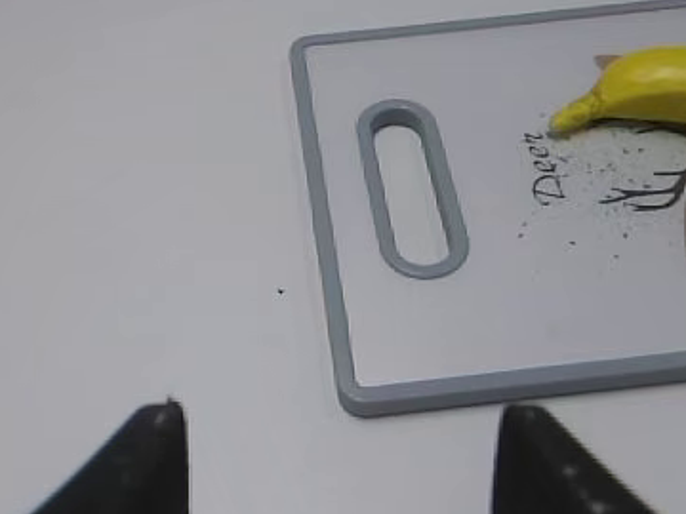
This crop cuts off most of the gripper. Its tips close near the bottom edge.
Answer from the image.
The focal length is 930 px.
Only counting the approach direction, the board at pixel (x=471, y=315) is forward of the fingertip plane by 23.8 centimetres.
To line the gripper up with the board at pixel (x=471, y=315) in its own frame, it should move 5.7 centimetres to the right and 9.3 centimetres down.
